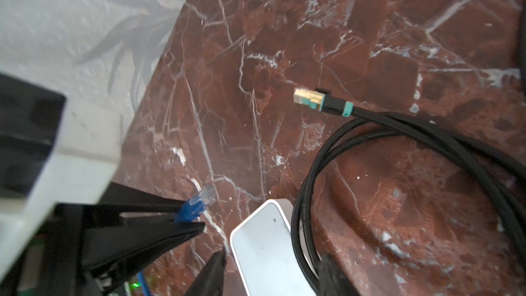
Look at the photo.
(1) Would you say the teal connector seen at (319,101) is less than 2.3in from the gripper's fingertips?
Solution: no
(2) Are you pointing at the white switch box seen at (269,263) closely enough that the miss is under 1.3in?
Solution: no
